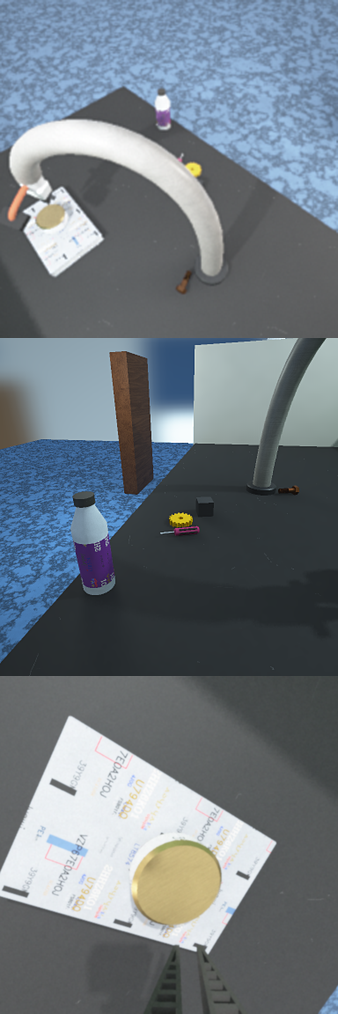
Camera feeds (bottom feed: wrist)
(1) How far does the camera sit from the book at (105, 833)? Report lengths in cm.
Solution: 20 cm
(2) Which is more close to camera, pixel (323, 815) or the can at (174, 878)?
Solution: the can at (174, 878)
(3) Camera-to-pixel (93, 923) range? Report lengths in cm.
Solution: 25 cm
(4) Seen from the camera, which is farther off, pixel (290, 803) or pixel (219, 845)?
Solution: pixel (290, 803)
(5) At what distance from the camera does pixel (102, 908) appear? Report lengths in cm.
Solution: 22 cm
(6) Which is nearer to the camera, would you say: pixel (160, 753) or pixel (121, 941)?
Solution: pixel (160, 753)
